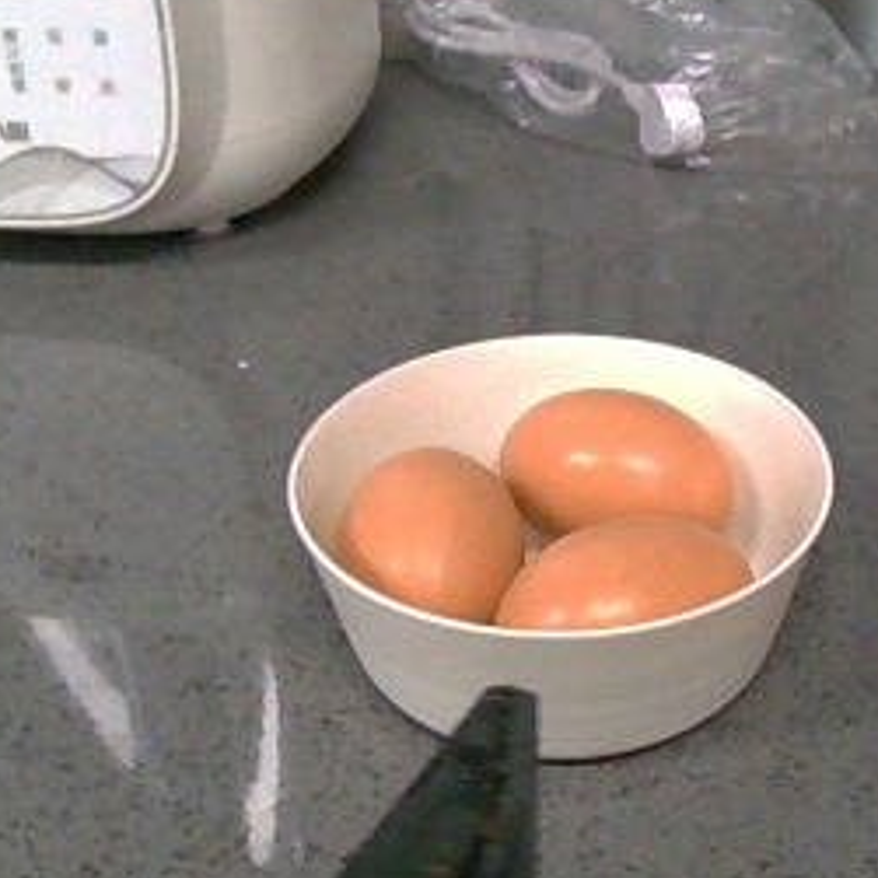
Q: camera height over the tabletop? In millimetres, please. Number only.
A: 215
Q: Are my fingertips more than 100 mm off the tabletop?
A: Yes
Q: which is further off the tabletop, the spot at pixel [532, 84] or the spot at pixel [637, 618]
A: spot at pixel [637, 618]
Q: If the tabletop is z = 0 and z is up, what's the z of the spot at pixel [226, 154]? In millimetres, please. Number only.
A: 43
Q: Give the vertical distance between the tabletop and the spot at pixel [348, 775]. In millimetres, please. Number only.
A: 0
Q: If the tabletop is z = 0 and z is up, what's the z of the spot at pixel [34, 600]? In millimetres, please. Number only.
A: 0
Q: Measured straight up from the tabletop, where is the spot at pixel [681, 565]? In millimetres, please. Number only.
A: 43
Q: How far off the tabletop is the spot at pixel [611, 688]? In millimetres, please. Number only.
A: 29
